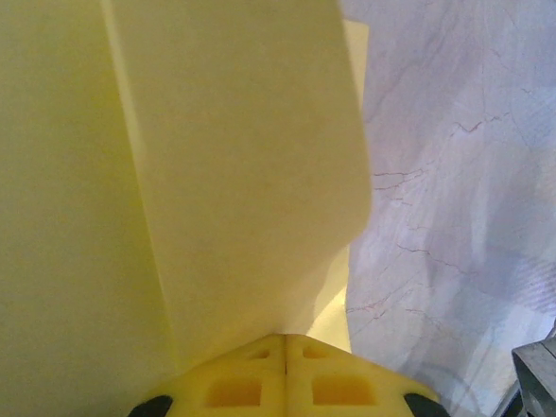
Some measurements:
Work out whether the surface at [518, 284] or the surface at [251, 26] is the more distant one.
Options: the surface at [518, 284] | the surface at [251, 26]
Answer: the surface at [518, 284]
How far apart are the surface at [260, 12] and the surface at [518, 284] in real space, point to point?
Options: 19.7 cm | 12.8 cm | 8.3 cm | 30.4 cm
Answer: 30.4 cm
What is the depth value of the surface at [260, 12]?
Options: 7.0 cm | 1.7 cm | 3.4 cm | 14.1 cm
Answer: 7.0 cm
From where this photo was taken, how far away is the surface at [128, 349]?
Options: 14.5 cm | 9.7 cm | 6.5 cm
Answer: 6.5 cm
